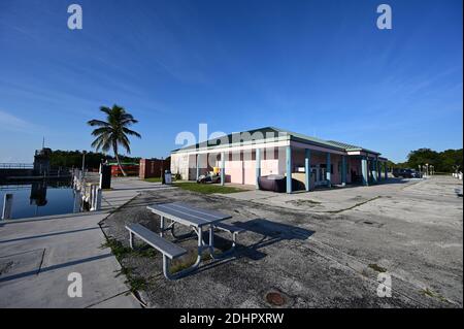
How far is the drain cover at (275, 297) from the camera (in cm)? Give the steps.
Edges: (266, 298), (285, 298)
Physical span ≈ 25.7 cm
Span in the image = 285 - 266 = 19 px
Focal length ≈ 190 px
Depth = focal length × physical span / span in the image = 190 × 25.7 / 19 = 257.0 cm
